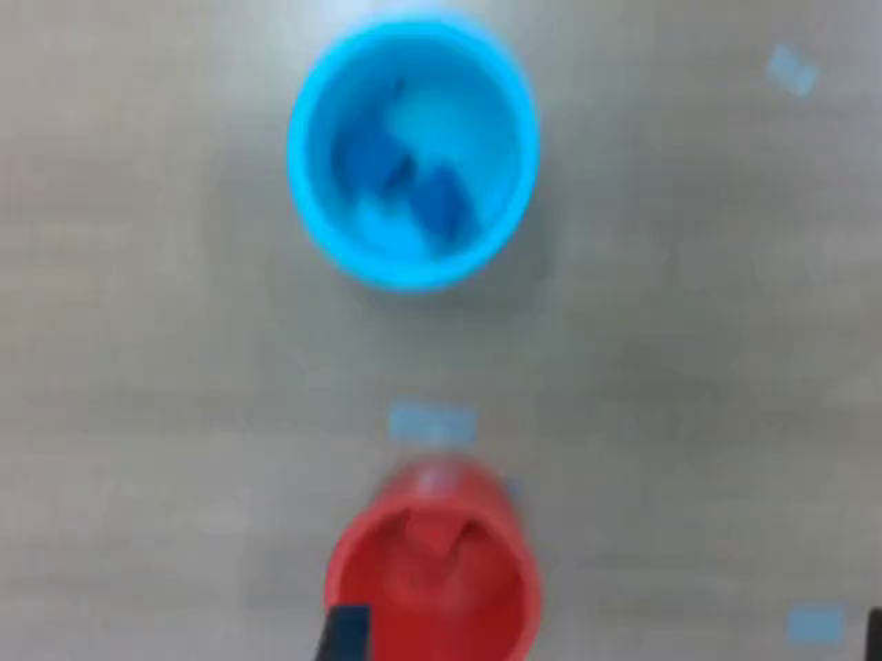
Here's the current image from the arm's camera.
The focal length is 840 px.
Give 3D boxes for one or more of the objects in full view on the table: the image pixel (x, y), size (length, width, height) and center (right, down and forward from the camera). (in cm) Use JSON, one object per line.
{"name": "blue bowl", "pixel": [449, 92], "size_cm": [10.2, 9.6, 7.7], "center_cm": [-0.9, -7.4, 36.7]}

